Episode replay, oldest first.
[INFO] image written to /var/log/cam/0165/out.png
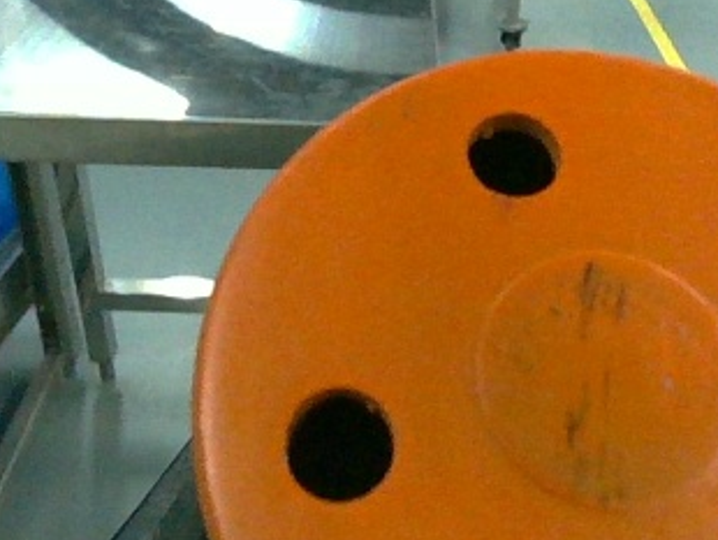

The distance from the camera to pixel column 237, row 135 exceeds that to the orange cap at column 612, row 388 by 57.8 cm.
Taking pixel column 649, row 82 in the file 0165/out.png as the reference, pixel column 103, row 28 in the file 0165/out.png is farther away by 71.1 cm.
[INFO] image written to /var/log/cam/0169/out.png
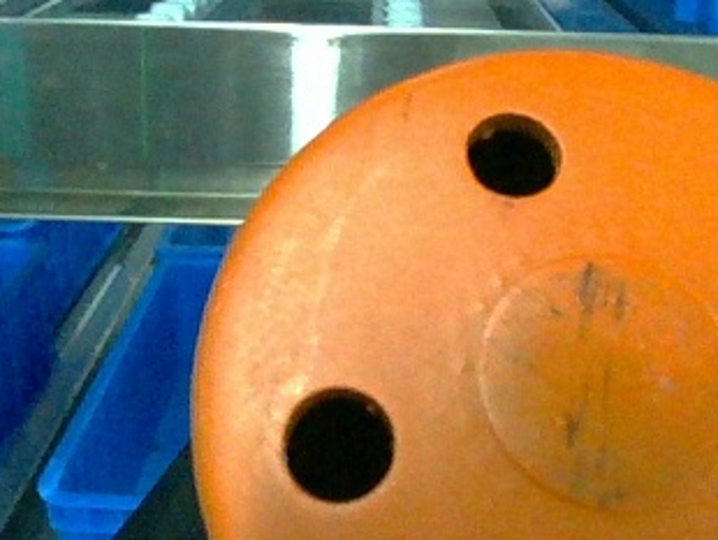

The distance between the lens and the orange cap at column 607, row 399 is 7.1 cm.
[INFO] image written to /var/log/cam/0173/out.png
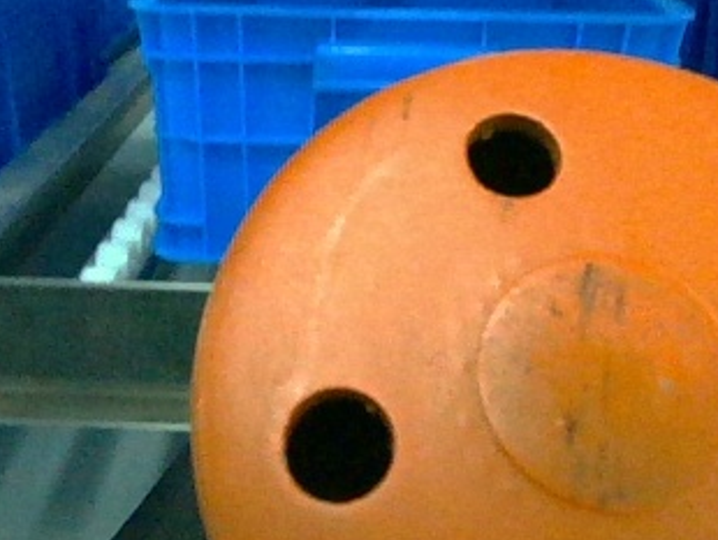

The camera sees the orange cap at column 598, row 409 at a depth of 7.2 cm.
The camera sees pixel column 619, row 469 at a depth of 7.2 cm.
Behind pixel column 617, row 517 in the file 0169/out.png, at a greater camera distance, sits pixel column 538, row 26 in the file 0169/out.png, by 38.9 cm.
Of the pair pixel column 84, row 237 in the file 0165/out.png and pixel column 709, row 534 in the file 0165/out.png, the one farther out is pixel column 84, row 237 in the file 0165/out.png.
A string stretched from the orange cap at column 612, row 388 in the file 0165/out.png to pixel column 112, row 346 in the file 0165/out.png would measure 153.3 cm.
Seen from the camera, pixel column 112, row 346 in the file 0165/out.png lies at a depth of 154.3 cm.
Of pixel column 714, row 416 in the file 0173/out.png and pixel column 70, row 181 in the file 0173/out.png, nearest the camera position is pixel column 714, row 416 in the file 0173/out.png.
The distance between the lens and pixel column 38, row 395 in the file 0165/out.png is 144.7 cm.
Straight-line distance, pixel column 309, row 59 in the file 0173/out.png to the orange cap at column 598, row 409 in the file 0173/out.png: 46.2 cm.
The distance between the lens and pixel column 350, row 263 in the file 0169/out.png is 7.6 cm.
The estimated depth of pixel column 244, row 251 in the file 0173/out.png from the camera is 8.4 cm.
